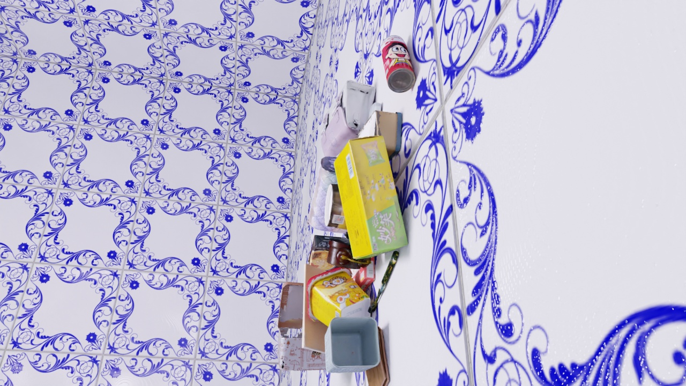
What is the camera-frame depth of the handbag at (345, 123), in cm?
129.5
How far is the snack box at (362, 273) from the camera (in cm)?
112.8
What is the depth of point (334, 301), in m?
1.00
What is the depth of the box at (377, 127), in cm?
104.3
